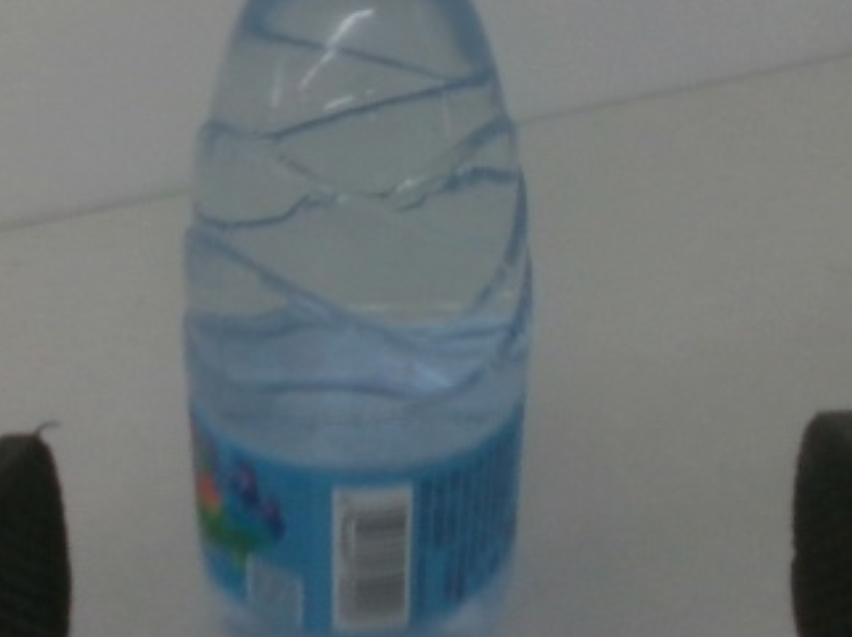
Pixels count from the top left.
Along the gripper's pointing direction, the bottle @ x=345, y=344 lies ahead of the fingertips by 7.8 cm.
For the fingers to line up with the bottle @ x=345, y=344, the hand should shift 1.1 cm to the left.
